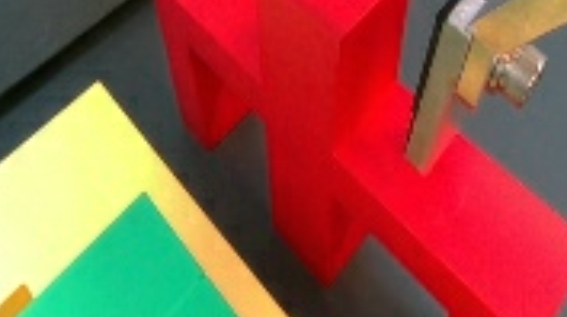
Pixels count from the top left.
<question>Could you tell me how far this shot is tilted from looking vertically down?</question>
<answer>approximately 36 deg</answer>
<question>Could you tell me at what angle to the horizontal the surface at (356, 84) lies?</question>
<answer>approximately 90 deg</answer>
